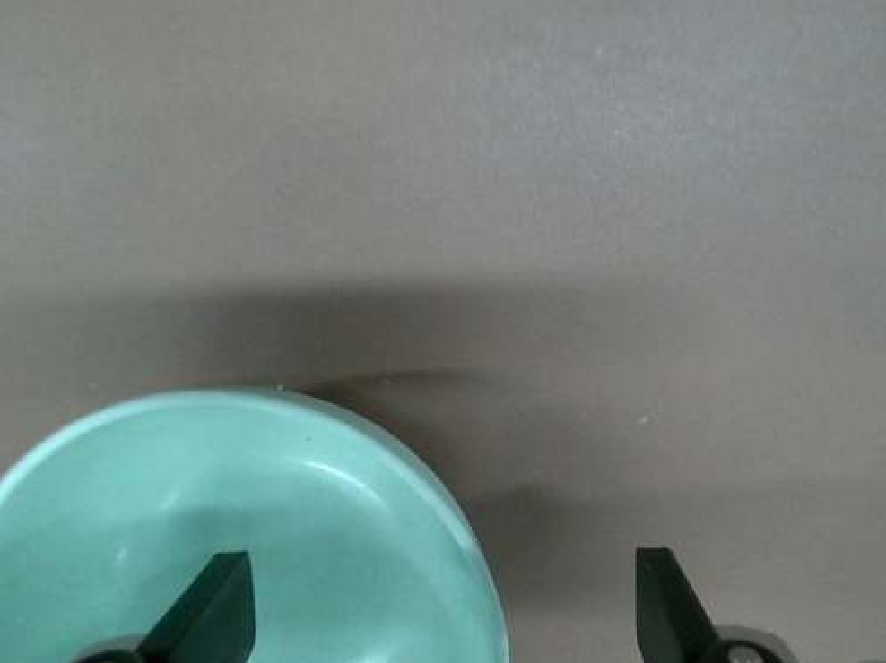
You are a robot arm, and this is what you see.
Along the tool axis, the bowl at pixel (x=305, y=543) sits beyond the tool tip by 0.041 m.
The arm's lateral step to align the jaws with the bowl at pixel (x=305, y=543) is 0.044 m left.
